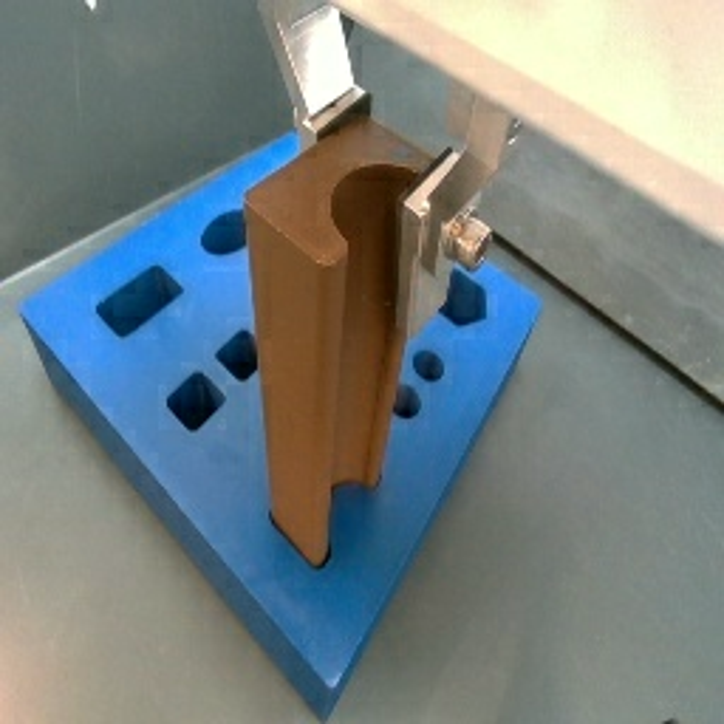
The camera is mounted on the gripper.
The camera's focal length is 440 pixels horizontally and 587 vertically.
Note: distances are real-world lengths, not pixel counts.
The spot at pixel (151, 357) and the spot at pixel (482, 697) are 215 mm apart.
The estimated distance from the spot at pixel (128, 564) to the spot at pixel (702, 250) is 417 mm.
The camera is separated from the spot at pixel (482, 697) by 217 mm.
